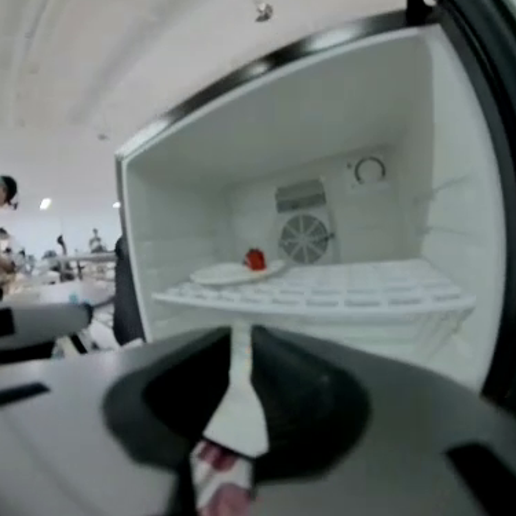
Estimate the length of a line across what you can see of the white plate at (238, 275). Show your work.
True size ≈ 13.5 cm
Edge pixels: (191, 276), (278, 271)
Size in the image = √((278 - 191)² + (276 - 271)²) = 87 px
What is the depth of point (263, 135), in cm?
23.5
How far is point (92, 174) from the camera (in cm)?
301.2
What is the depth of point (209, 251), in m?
0.391
